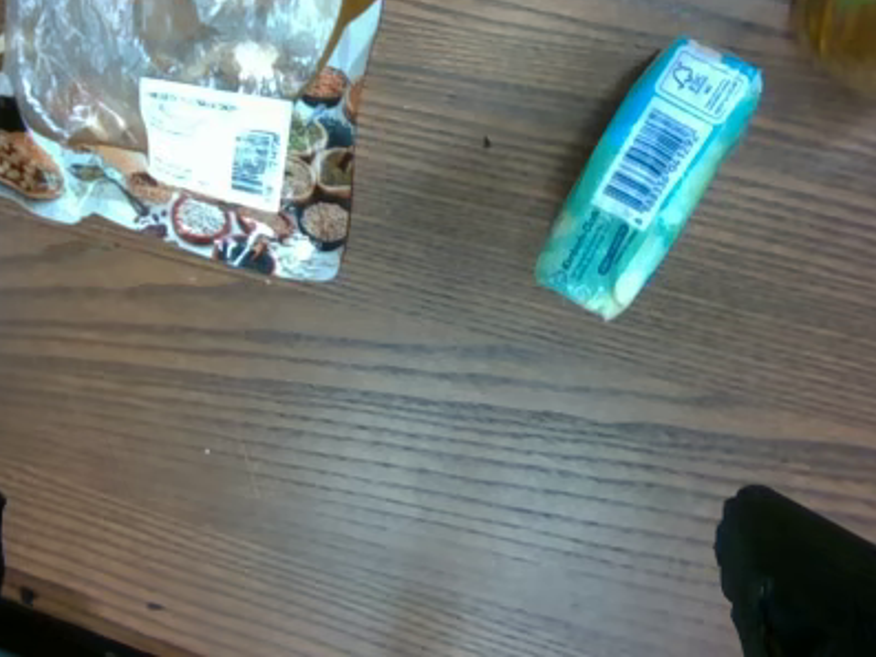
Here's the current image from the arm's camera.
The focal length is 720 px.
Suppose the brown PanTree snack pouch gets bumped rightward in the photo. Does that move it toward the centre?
yes
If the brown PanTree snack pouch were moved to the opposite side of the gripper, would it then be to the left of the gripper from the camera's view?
no
